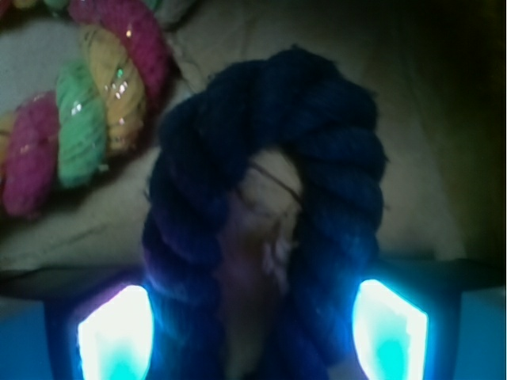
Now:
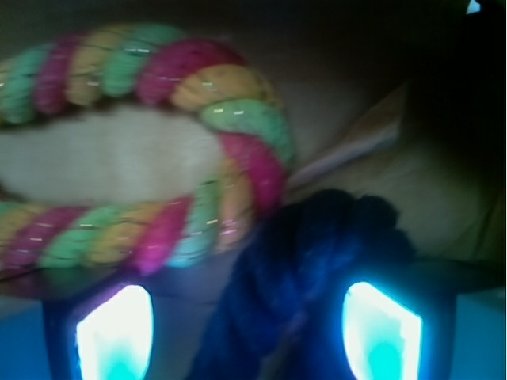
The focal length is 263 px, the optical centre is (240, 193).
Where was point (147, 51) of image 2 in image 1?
out of view
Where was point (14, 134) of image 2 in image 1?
out of view
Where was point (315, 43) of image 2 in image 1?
out of view
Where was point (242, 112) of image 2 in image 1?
out of view
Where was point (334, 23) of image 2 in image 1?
out of view
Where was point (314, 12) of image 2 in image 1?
out of view
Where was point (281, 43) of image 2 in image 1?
out of view
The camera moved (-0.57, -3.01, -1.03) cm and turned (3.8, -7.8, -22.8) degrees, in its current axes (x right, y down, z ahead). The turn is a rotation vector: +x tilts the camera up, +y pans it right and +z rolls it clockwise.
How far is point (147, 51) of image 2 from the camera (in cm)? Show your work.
In image 1: out of view, so can't triangulate
Depth ≈ 6.0 cm
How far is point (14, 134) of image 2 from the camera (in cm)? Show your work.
In image 1: out of view, so can't triangulate
Depth ≈ 7.2 cm
